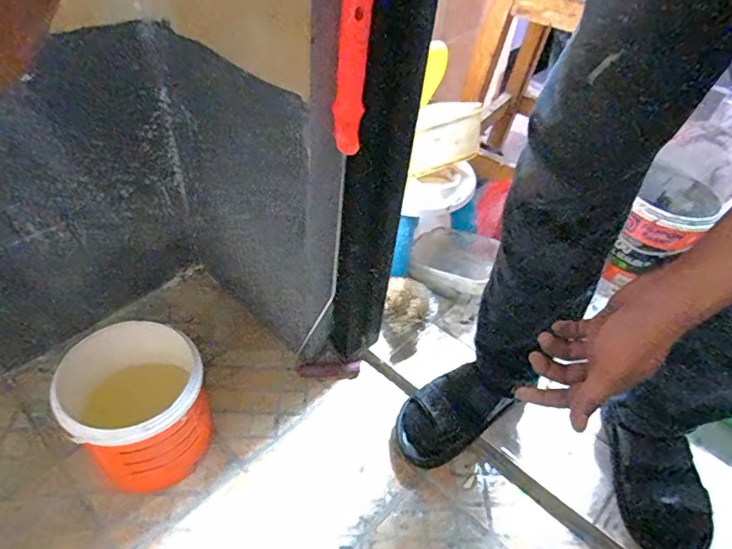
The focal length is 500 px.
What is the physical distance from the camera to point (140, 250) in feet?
3.086

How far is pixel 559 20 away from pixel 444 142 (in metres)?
0.315

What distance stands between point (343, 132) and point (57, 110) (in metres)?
0.462

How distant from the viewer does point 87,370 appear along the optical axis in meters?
0.667

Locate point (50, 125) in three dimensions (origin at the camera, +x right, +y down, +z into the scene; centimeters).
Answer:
(-47.0, -22.1, 72.9)

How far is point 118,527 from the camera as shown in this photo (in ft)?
2.233

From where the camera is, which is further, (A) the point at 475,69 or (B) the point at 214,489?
(A) the point at 475,69

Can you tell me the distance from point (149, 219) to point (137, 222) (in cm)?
2.3

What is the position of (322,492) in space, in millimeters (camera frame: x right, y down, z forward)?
(-68, 343, 753)

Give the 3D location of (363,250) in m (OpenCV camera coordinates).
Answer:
(-0.005, -0.034, 0.741)

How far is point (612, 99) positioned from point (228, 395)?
2.333ft

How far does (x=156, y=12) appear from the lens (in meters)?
0.734

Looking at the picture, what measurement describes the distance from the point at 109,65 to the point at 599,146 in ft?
2.267

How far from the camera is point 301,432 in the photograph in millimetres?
824

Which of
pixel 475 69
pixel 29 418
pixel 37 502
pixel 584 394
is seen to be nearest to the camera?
pixel 584 394

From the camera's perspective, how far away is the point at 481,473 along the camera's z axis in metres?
0.795

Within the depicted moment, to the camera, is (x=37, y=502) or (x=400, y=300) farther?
(x=400, y=300)

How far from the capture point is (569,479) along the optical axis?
78.7 cm

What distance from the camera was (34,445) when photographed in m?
0.756

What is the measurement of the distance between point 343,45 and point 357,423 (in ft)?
1.925

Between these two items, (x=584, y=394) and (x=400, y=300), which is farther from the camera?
(x=400, y=300)

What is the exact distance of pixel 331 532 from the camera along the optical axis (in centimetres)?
70.9

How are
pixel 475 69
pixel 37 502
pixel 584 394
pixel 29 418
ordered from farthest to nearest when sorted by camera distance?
pixel 475 69, pixel 29 418, pixel 37 502, pixel 584 394
